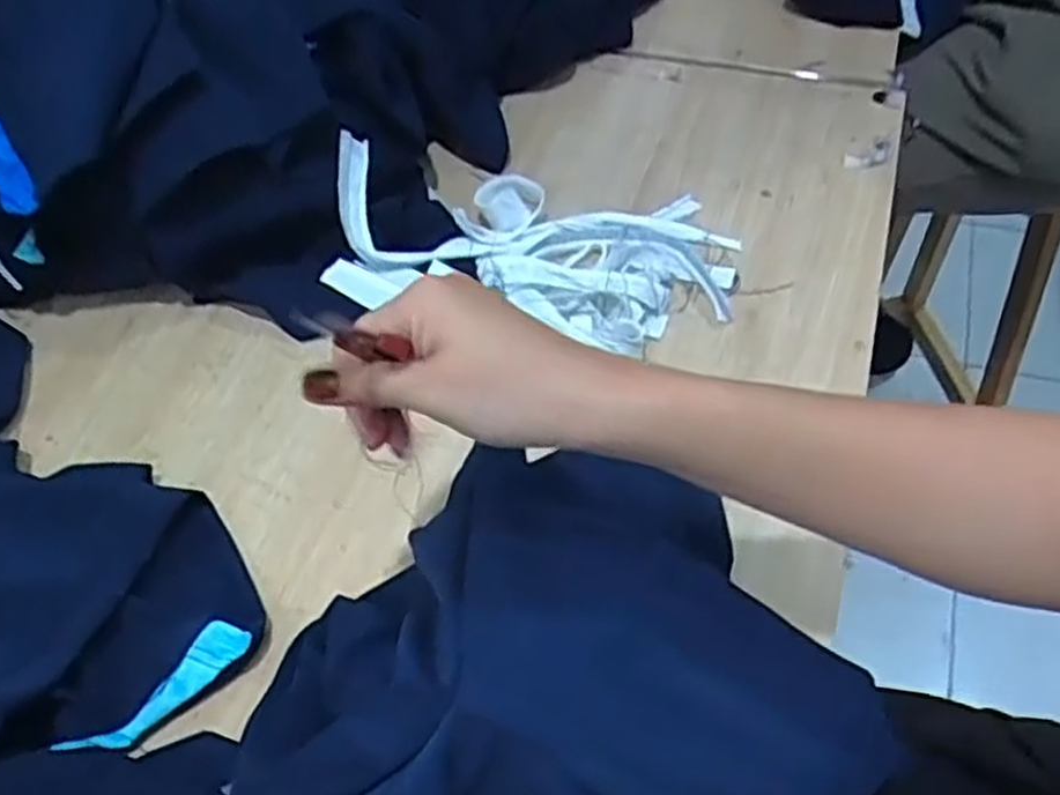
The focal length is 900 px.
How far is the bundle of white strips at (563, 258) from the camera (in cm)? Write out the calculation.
Opposite edges: (338, 215), (734, 288)
True span ≈ 27.7 cm
Span in pixels = √((734 − 338)² + (288 − 215)²) = 403 px
Distance = focal length × true span ÷ span in pixels = 900 × 27.7 ÷ 403 = 61.9 cm
